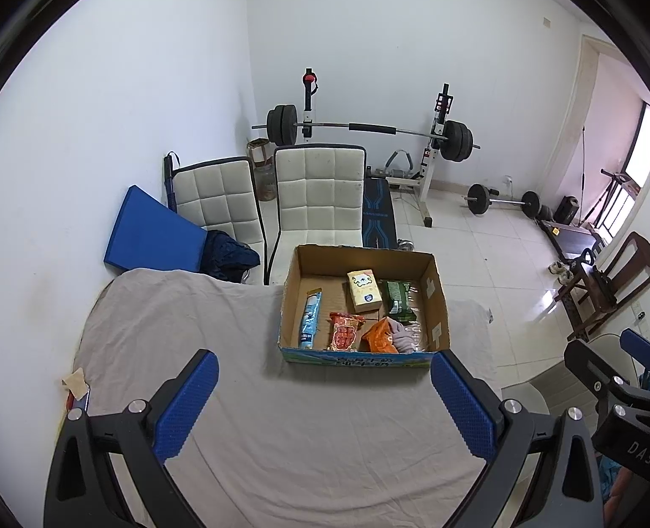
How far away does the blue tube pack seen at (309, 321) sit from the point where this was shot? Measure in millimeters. Around 540 millimeters
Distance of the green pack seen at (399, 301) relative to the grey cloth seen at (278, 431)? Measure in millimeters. Around 364 millimeters
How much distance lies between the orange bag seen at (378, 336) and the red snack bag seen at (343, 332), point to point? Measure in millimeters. Around 75 millimeters
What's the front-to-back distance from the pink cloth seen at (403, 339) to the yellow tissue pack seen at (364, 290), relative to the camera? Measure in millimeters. Around 77 millimeters
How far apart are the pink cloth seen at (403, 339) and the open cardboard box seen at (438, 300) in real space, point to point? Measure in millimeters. Around 111 millimeters
